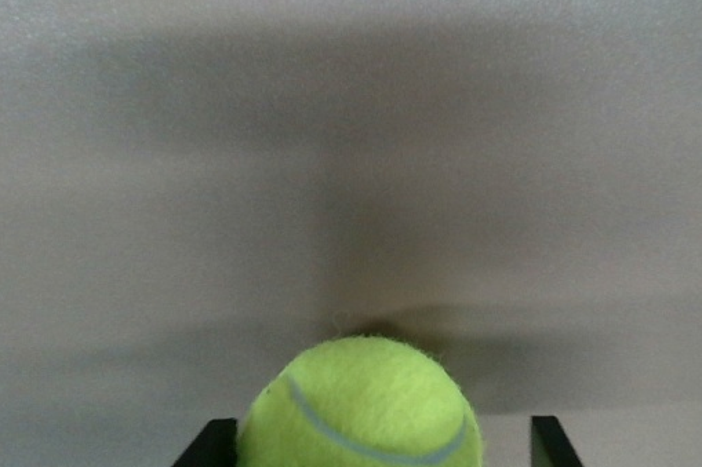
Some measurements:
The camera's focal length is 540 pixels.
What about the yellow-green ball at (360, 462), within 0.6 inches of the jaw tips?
no
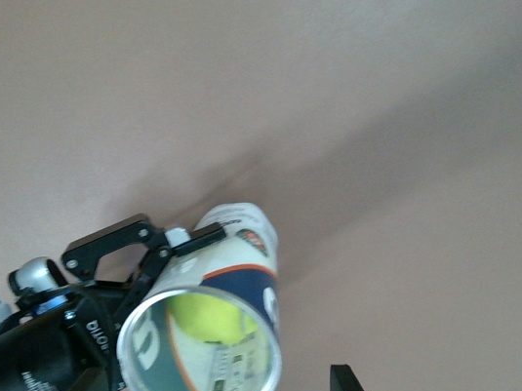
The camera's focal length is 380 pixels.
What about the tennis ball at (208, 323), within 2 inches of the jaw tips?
no
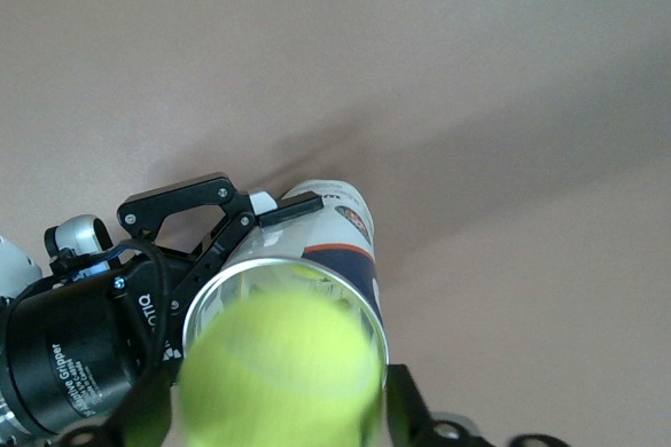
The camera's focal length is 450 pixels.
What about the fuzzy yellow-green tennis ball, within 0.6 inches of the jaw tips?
no
